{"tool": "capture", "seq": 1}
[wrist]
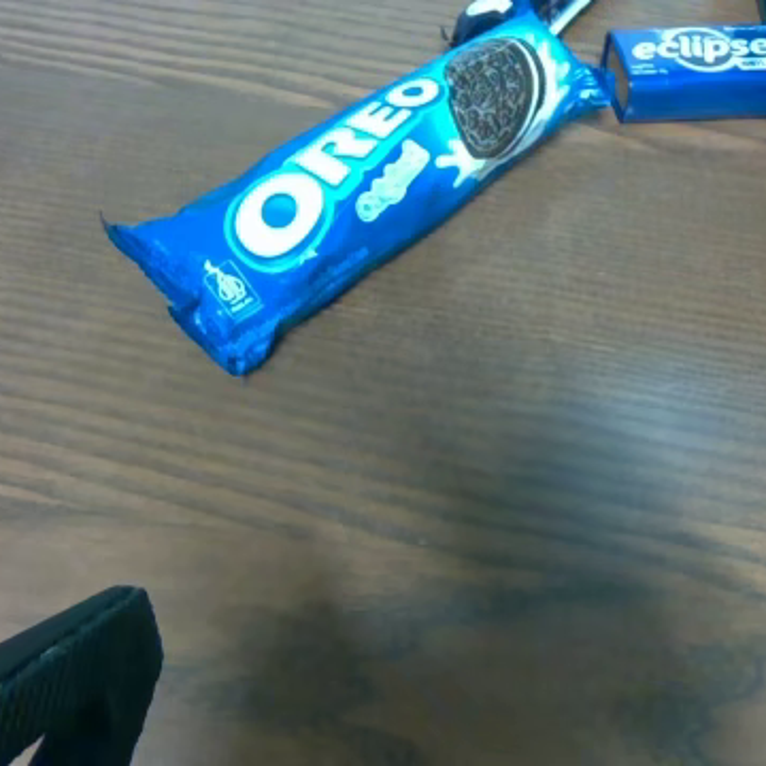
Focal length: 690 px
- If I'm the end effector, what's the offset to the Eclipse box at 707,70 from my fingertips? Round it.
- Head 9 cm to the right, 6 cm up and 23 cm forward.
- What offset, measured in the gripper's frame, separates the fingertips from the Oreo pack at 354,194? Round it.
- Approximately 4 cm to the left, 3 cm up and 15 cm forward.
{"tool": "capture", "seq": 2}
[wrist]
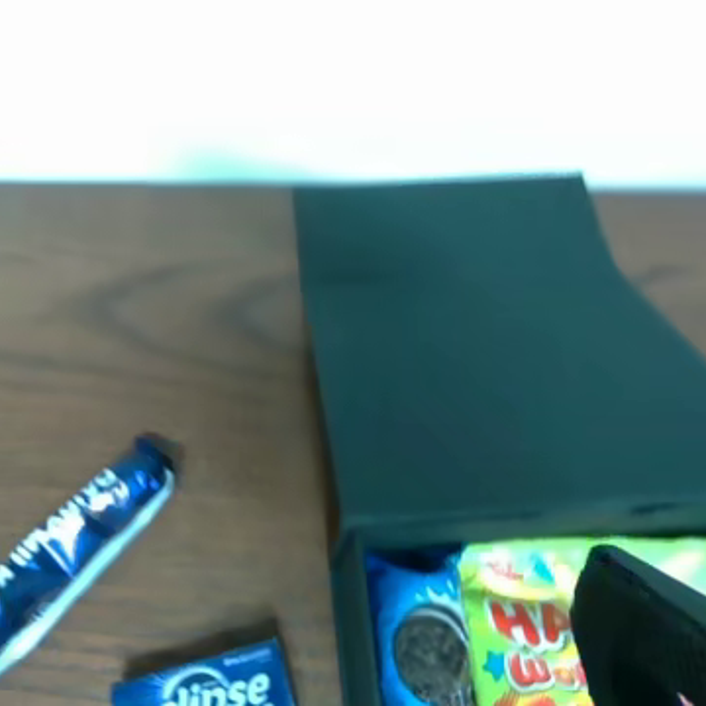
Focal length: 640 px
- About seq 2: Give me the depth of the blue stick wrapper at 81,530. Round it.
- Roughly 30 cm from the viewpoint.
